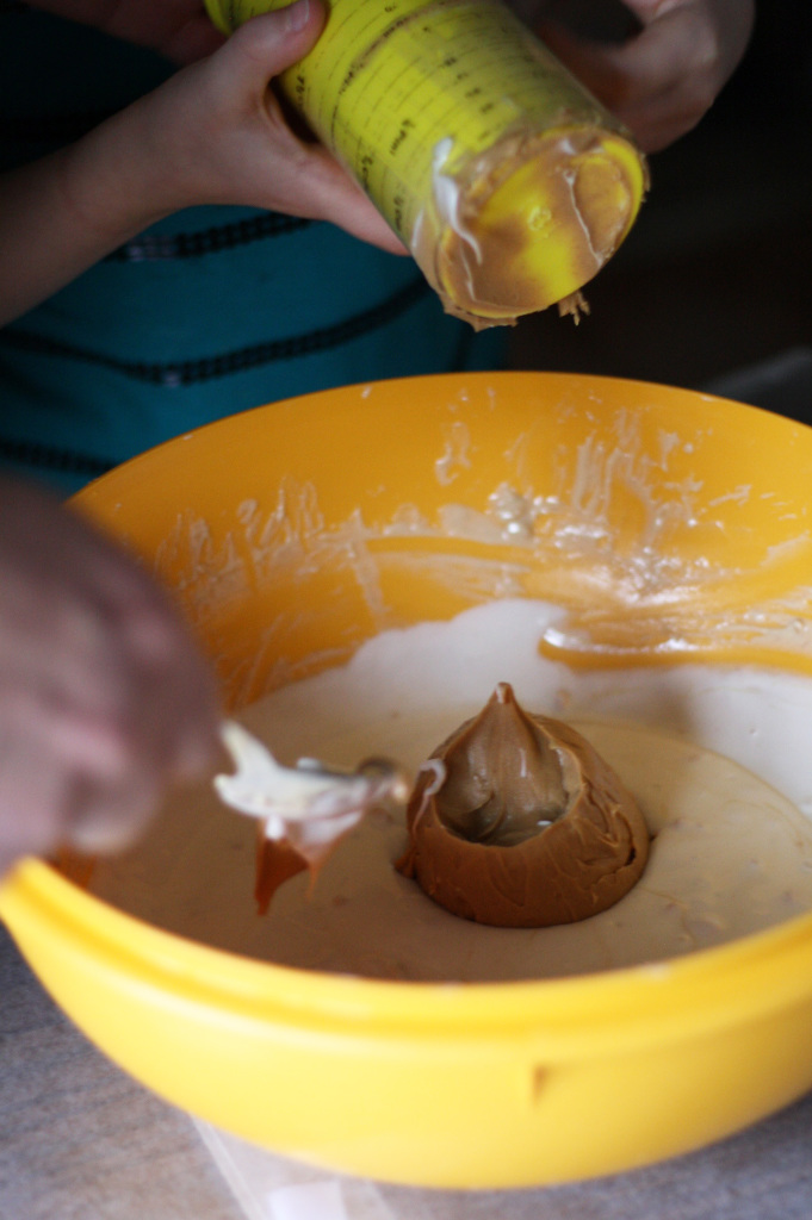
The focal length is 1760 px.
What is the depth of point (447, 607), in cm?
69.5
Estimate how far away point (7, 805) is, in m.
0.347
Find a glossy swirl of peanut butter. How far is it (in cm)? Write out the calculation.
Pixel: (521, 823)
Opposite edges: (419, 777), (639, 875)
Span in the image = √((639 − 419)² + (875 − 777)²) = 241 px
True span ≈ 8.0 cm
Depth = focal length × true span / span in the image = 1760 × 8.0 / 241 = 58.4 cm
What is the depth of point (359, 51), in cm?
51.7
